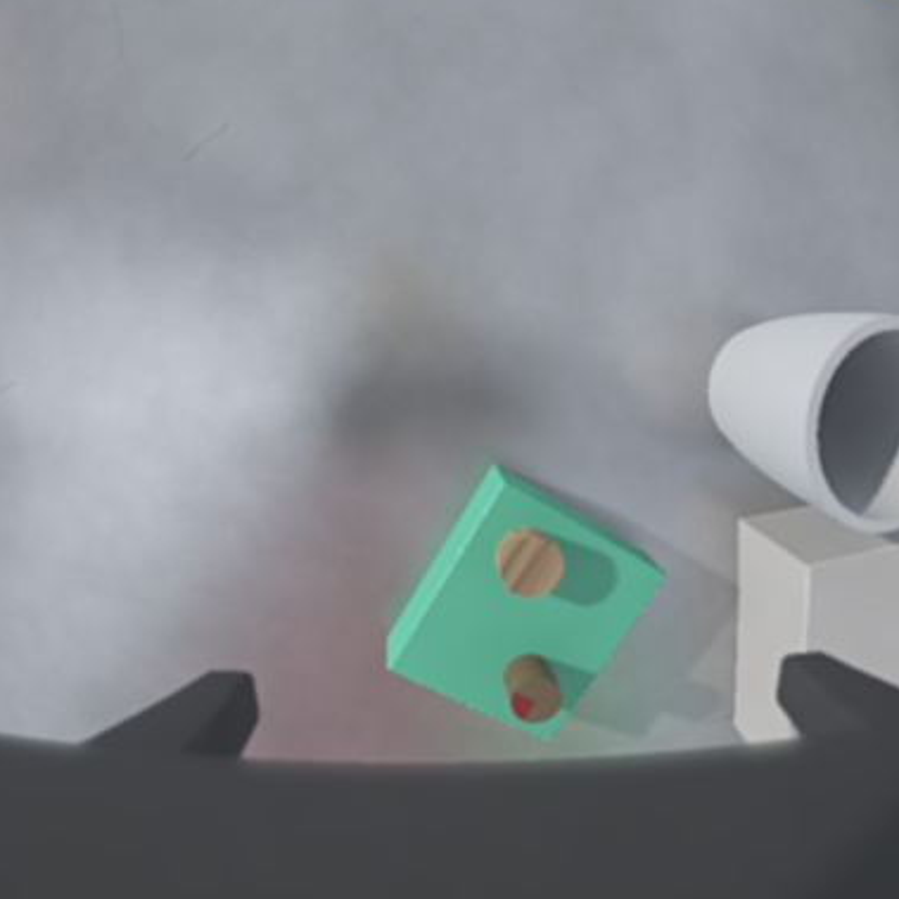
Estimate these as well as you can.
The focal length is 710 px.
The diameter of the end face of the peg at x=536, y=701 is 1.4 centimeters.
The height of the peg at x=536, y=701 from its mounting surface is 1.4 centimeters.
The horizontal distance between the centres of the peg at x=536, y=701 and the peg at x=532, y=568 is 3.6 centimeters.
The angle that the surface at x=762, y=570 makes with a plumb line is 0°.
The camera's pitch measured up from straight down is 12°.
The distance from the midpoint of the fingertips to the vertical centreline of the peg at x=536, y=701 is 5.2 centimeters.
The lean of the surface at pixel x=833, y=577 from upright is 90°.
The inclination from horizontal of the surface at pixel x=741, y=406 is 85°.
